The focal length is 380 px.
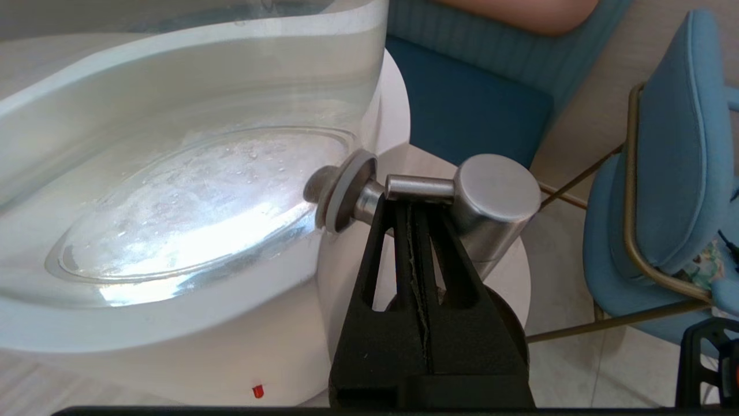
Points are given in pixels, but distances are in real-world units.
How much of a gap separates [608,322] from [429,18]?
2.809 feet

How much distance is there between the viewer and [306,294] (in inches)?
5.44

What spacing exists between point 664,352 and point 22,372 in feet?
4.707

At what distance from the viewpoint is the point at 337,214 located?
5.07 inches

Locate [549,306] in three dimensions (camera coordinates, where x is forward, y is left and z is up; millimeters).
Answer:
(1168, -560, -285)

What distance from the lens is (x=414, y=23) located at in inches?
41.59

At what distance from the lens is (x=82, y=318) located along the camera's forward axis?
11.2cm

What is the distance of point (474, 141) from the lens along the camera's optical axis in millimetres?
920

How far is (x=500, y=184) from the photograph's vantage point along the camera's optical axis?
10.3cm

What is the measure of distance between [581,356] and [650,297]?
48.8 cm

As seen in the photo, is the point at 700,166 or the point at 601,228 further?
the point at 601,228

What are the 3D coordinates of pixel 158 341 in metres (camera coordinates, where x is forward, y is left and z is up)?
(0.111, 0.062, -0.037)

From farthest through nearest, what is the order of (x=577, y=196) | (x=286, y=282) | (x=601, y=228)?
(x=577, y=196), (x=601, y=228), (x=286, y=282)

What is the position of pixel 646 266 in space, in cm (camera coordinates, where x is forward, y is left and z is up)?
(60.4, -44.6, -8.4)

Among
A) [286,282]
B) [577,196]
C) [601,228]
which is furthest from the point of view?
[577,196]

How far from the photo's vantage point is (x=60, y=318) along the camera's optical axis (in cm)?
11.2

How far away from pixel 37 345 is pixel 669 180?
0.723m

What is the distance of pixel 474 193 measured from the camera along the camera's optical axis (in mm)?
100

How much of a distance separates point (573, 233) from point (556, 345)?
41.3cm

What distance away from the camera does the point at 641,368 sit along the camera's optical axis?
108.3 cm

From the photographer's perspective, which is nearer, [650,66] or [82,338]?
[82,338]

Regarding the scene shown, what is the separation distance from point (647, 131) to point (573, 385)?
71.7cm

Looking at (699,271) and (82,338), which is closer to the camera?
(82,338)
